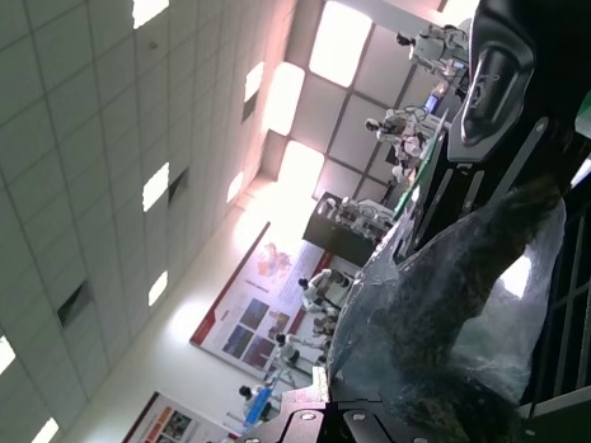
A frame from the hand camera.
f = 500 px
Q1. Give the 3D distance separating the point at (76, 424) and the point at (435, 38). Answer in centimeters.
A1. 740 cm

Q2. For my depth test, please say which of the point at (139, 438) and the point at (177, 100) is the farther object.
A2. The point at (139, 438)

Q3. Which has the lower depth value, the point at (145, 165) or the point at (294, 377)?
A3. The point at (145, 165)

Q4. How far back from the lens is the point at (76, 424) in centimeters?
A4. 770 cm

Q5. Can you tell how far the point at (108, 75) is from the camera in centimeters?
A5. 451 cm

